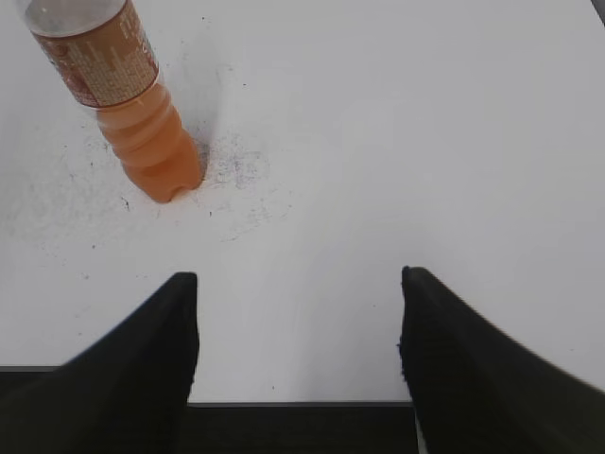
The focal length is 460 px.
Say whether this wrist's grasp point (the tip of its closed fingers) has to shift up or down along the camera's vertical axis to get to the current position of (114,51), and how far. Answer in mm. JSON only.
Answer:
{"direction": "up", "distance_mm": 116}

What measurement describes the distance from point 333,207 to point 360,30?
22.3 centimetres

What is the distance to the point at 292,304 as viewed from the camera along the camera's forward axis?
33.1cm

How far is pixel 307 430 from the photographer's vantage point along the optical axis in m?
0.287

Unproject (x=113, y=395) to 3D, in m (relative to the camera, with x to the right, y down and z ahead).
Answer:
(-0.029, 0.028, 0.071)

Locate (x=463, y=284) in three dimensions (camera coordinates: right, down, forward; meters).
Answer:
(0.113, 0.053, 0.330)

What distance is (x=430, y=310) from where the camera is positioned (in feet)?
0.308

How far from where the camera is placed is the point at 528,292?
32.3 cm

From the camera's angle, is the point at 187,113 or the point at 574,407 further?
the point at 187,113

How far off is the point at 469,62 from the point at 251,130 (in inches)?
8.63

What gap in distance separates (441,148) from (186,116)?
237mm

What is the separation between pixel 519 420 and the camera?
60mm

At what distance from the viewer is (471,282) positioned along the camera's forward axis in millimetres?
330

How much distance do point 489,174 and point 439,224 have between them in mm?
65

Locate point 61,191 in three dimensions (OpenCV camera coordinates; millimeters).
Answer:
(-209, -15, 402)

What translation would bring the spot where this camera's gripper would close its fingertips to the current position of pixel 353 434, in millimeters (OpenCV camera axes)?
(31, 112, 163)

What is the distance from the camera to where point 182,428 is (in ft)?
0.961

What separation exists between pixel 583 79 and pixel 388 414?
34.6cm

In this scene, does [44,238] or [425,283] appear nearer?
[425,283]

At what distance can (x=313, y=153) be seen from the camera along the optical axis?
405 mm

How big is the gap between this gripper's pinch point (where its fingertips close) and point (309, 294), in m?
0.216

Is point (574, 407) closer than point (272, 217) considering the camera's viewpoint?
Yes

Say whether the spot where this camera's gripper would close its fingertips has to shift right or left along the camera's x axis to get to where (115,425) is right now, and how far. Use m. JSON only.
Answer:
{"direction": "left", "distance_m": 0.028}

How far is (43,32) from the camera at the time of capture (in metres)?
0.253

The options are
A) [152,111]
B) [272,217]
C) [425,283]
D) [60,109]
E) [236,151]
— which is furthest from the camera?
[60,109]

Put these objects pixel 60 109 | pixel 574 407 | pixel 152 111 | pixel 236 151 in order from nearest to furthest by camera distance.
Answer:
pixel 574 407 < pixel 152 111 < pixel 236 151 < pixel 60 109

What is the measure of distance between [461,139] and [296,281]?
0.190 meters
